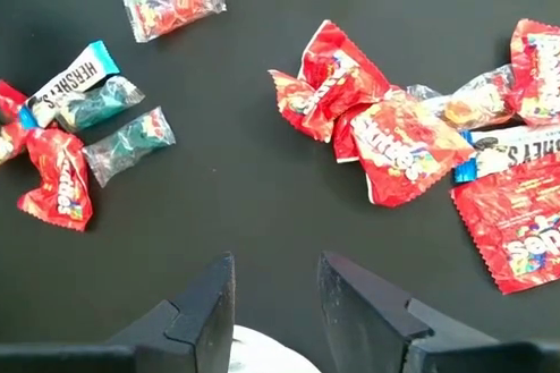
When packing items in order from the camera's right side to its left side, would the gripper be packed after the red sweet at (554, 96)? Yes
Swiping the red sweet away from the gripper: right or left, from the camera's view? Right
